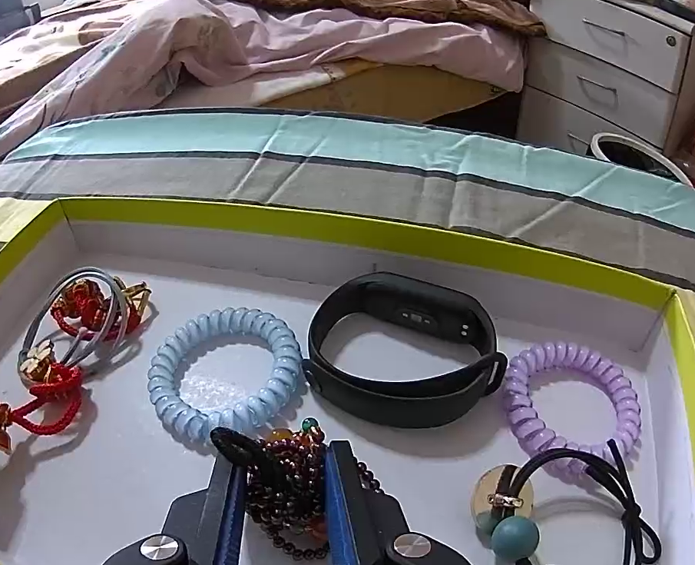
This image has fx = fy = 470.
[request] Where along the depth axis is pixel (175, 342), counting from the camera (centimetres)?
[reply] 16 centimetres.
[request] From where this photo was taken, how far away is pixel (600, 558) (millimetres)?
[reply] 110 millimetres.
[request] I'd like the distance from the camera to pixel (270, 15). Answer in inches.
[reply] 30 inches.
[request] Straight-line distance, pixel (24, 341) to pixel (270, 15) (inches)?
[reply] 31 inches.
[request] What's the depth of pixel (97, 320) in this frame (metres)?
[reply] 0.16 metres.
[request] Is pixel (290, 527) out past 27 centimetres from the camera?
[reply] Nope.
